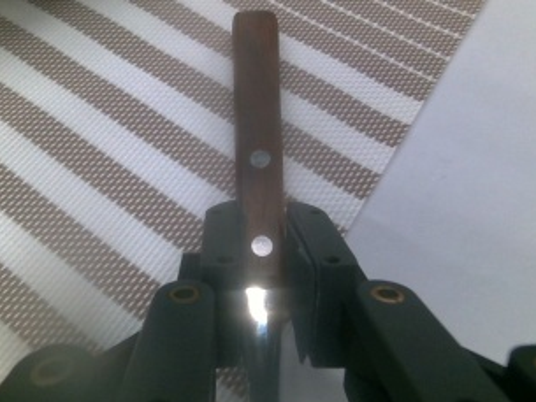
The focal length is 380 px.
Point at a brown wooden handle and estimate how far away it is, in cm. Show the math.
Pixel: (260, 195)
Edge pixels: (236, 150), (282, 148)
Size in pixels = √((282 − 236)² + (150 − 148)²) = 46 px
Actual size ≈ 1.2 cm
Distance = focal length × actual size / size in pixels = 380 × 1.2 / 46 = 9.9 cm
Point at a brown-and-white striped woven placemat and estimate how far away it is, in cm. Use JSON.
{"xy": [46, 127], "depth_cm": 12.8}
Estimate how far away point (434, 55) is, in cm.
14.0
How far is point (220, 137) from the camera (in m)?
0.13
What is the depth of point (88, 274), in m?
0.11
